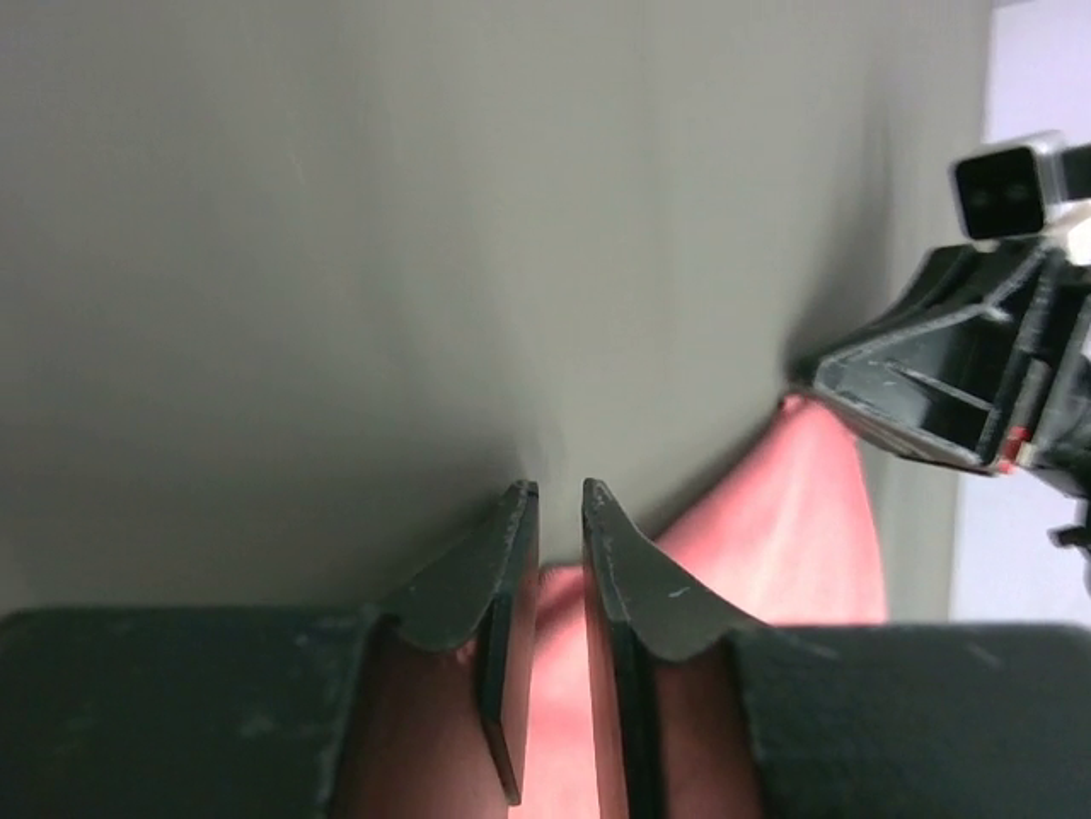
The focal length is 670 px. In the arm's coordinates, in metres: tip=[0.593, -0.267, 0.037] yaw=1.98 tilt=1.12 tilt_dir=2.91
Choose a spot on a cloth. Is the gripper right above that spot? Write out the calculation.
Cloth: at (781, 541)
Spot straight below the gripper: (526, 491)
Offset right in the picture: about 0.126 m
Offset up in the picture: about -0.036 m
Picture right, in the arm's axes = (cos(yaw), sin(yaw)) = (cos(1.98), sin(1.98)) = (-0.398, 0.917)
Picture up, in the arm's axes = (-sin(yaw), cos(yaw)) = (-0.917, -0.398)
Move = offset right * picture right + offset up * picture up = 0.126 * (-0.398, 0.917) + (-0.036) * (-0.917, -0.398) = (-0.017, 0.130) m
New position = tip + move = (0.593, -0.267) + (-0.017, 0.130) = (0.576, -0.137) m
Length of the move = sqrt((-0.017)^2 + 0.130^2) = 0.131 m
Lined up (within 0.02 m)? 0.131 >= 0.02, so no
